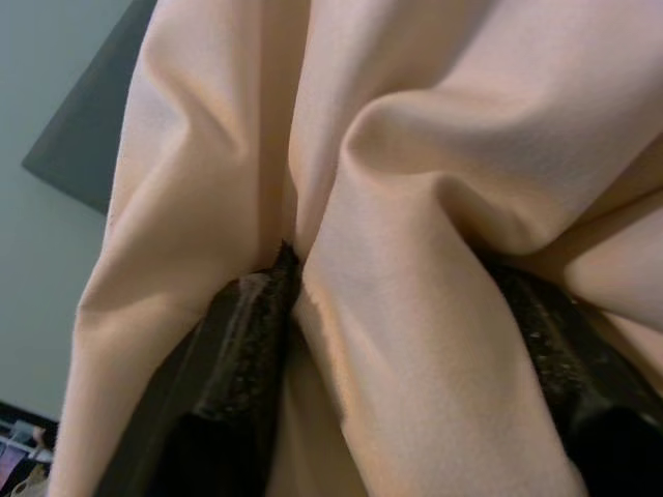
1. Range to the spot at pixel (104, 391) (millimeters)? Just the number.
69
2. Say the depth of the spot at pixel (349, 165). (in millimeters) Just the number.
71
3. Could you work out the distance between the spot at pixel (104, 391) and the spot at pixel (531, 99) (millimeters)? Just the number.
82
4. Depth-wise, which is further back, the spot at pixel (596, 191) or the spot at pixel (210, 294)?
spot at pixel (210, 294)
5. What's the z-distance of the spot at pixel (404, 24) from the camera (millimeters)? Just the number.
71
